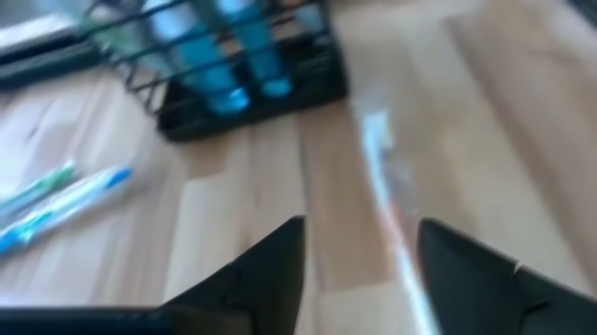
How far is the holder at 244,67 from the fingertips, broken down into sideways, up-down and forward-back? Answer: Left by 7.5 centimetres, then up by 4.1 centimetres, then forward by 17.4 centimetres.
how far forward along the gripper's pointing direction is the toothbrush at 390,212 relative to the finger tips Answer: 9.4 centimetres.
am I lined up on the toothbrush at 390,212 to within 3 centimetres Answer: No.
